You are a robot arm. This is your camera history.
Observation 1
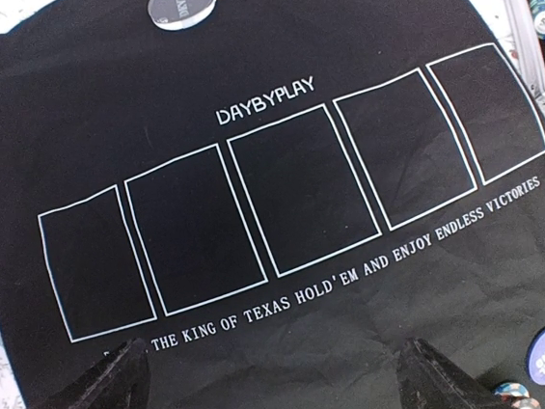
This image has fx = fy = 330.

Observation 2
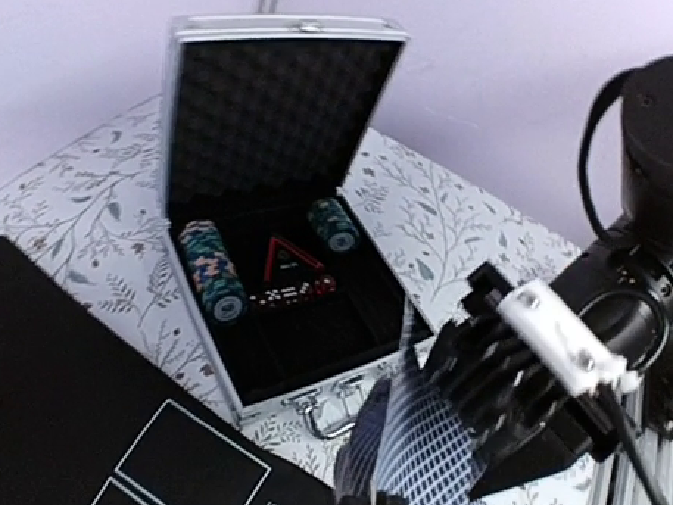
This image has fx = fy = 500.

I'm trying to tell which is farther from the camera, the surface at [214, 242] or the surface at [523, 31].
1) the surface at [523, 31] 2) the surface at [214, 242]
1) the surface at [523, 31]

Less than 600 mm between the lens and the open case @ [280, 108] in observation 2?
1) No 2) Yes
2) Yes

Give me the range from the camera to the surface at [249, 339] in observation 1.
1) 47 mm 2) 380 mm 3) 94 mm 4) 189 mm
4) 189 mm

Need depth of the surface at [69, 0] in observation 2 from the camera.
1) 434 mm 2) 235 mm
1) 434 mm

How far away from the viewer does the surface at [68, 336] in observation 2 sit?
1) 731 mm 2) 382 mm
2) 382 mm

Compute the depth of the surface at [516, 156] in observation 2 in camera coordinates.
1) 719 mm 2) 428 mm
1) 719 mm

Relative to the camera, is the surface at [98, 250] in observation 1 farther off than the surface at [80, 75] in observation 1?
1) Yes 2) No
2) No

